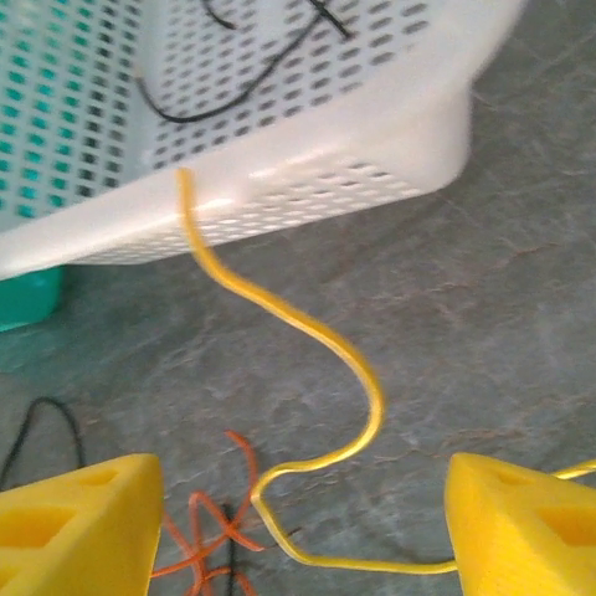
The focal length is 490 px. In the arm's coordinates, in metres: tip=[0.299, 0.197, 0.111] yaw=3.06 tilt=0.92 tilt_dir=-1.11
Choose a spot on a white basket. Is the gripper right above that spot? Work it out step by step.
White basket: at (37, 124)
Spot straight below the gripper: (459, 460)
Gap right in the picture: about -0.190 m
Gap up in the picture: about 0.172 m
Picture right, in the arm's axes = (cos(yaw), sin(yaw)) = (cos(3.06), sin(3.06)) = (-0.997, 0.082)
Picture up, in the arm's axes = (-sin(yaw), cos(yaw)) = (-0.082, -0.997)
Move = gap right * picture right + gap up * picture up = -0.190 * (-0.997, 0.082) + 0.172 * (-0.082, -0.997) = (0.175, -0.187) m
Goal = tip + move = (0.299, 0.197) + (0.175, -0.187) = (0.474, 0.010) m
Length of the move = sqrt(0.175^2 + (-0.187)^2) = 0.256 m
Lined up (within 0.02 m)? 0.256 >= 0.02, so no
